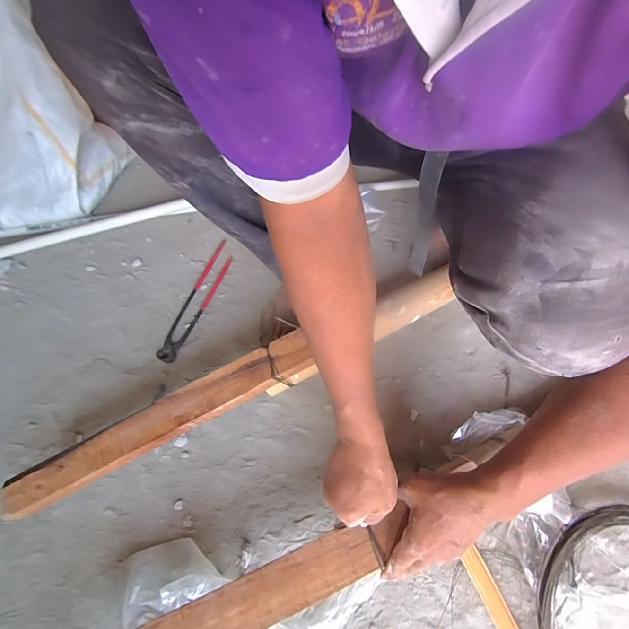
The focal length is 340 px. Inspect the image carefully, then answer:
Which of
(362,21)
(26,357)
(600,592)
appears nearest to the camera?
(362,21)

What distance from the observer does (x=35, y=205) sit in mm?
721

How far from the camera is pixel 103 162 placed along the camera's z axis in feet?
2.478

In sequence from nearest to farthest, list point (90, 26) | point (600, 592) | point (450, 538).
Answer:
point (90, 26), point (450, 538), point (600, 592)

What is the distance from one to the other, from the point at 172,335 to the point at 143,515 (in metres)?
0.286

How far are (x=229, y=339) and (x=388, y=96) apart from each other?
18.80 inches

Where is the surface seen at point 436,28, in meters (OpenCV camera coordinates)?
(0.064, -0.147, 0.169)

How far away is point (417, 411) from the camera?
54.9 cm

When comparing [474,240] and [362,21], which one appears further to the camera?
[474,240]

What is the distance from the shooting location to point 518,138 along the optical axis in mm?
243

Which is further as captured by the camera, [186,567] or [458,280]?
[186,567]

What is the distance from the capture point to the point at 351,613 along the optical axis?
449 millimetres

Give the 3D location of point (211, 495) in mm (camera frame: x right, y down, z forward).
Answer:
(-151, 273, 527)

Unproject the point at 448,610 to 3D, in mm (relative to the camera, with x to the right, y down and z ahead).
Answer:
(180, 394, 434)

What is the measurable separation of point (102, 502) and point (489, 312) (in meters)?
0.620

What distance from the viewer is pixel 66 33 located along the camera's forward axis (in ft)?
0.783

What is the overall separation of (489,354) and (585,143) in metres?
0.392

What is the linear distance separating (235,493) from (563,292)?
512 mm

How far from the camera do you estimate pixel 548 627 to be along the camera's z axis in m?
0.392

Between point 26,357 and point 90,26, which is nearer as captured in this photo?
point 90,26

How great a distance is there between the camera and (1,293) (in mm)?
720

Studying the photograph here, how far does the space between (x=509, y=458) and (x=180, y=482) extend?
47.1 centimetres

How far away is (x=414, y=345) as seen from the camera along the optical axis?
595mm
